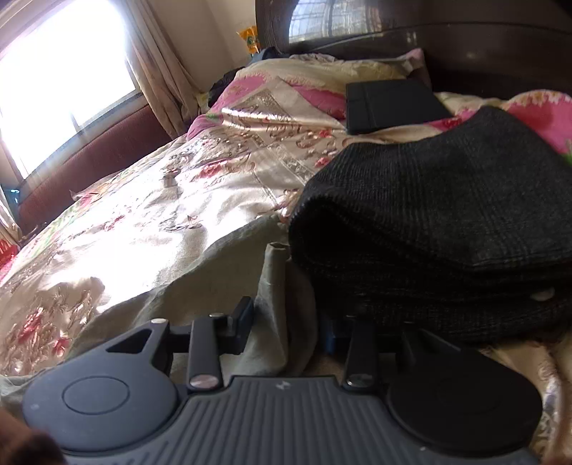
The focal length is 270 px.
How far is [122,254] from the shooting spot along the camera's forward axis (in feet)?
1.163

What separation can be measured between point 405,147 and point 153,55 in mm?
2139

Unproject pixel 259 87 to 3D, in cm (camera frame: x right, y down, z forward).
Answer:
(-6.2, -40.2, 61.6)

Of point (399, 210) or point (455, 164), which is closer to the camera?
point (399, 210)

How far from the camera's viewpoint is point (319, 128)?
39.7 cm

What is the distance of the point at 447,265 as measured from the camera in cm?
10.3

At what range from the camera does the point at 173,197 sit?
468 mm

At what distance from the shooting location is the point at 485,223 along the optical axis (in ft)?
0.381

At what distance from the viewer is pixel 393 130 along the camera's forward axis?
30.3cm

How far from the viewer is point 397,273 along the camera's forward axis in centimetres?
12.0

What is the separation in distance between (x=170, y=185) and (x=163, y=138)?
5.312ft

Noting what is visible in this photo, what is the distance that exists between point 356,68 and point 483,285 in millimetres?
572

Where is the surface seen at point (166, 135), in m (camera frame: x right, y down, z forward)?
(-0.904, -0.821, 1.810)

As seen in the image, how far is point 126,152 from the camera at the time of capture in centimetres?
172.7

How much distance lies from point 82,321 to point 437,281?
0.350 m

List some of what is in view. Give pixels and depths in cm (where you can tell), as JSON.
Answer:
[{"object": "bright window", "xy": [60, 78]}, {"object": "folded black knitted garment", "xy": [446, 214], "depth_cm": 13.3}, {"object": "curtain", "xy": [157, 71], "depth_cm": 157.0}, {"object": "pants", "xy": [282, 304]}, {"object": "dark headboard", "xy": [465, 42]}, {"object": "flat black case", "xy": [389, 104], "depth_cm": 36.1}]

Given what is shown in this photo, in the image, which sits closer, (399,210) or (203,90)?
(399,210)

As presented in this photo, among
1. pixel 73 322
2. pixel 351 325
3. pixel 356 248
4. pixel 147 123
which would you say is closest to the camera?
pixel 351 325
